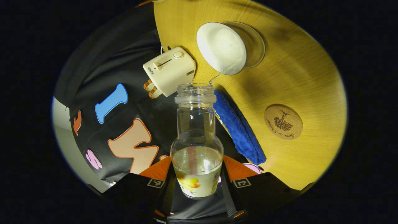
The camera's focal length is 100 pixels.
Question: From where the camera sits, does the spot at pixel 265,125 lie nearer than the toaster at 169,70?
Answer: yes

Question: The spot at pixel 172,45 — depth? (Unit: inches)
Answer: 14.9 inches

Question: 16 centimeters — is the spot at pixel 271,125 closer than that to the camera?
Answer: no

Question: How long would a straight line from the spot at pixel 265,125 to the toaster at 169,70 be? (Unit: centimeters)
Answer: 36.9 centimeters

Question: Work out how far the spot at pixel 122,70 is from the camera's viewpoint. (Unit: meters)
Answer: 0.511 meters

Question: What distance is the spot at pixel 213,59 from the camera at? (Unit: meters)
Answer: 0.165 meters

